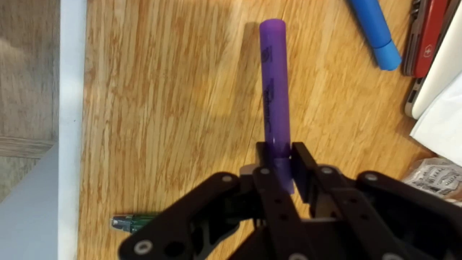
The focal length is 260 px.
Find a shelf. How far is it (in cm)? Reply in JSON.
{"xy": [162, 126], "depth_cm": 22.4}
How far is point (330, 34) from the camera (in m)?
0.231
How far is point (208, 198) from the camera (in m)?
0.106
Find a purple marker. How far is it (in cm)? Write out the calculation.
Location: (275, 87)
Edge pixels: (263, 107), (288, 106)
Size in pixels = √((288 - 263)² + (107 - 106)²) = 25 px
Physical size ≈ 1.6 cm
Depth = focal length · physical size / size in pixels = 260 · 1.6 / 25 = 16.6 cm
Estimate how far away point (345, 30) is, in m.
0.233
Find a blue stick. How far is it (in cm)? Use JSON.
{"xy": [375, 31], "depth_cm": 22.4}
